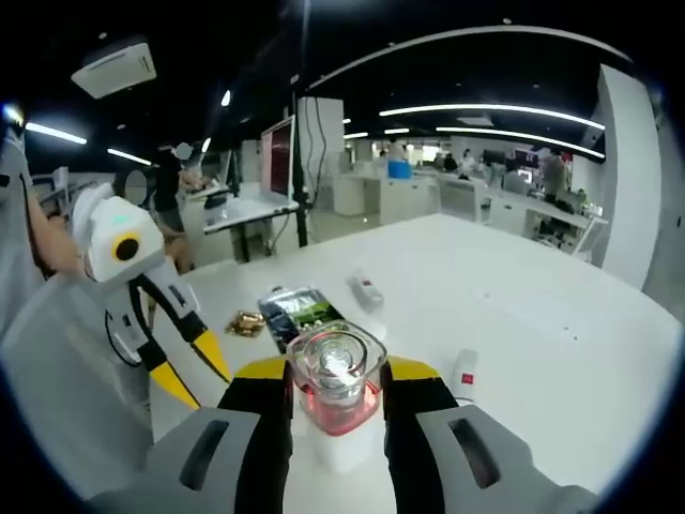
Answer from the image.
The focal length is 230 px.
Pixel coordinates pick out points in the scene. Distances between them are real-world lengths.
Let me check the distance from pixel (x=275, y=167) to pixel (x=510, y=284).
around 0.733 m
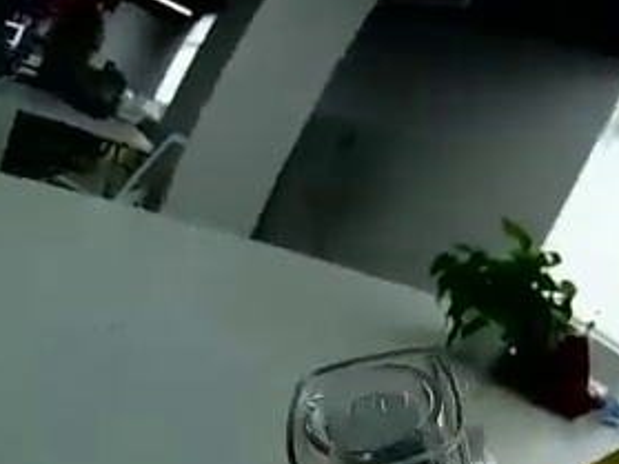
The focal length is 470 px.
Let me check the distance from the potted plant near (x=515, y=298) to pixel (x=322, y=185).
around 2.780 m
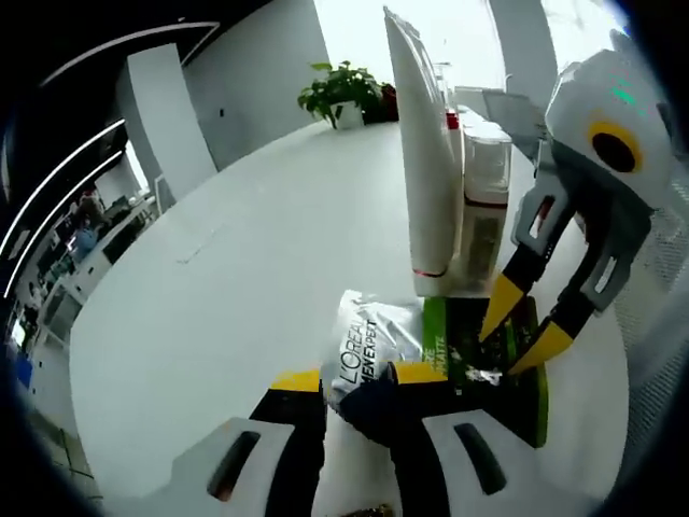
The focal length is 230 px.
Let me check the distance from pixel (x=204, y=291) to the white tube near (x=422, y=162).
around 0.281 m
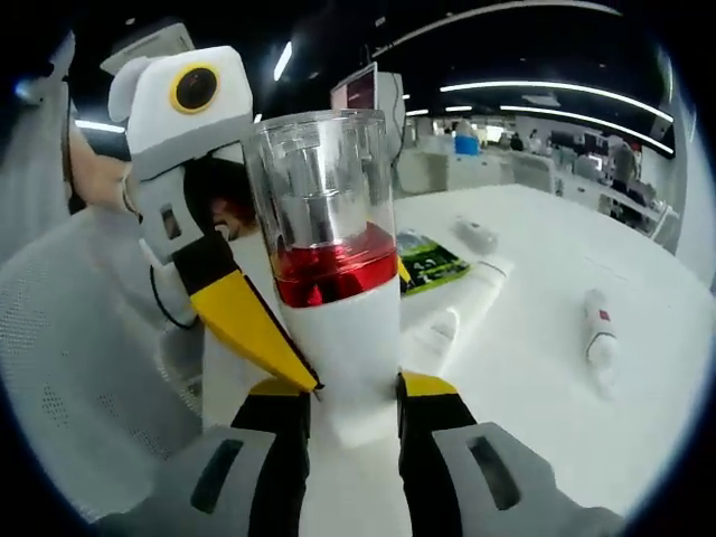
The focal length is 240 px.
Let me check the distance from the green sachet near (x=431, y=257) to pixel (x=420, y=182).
around 3.473 m
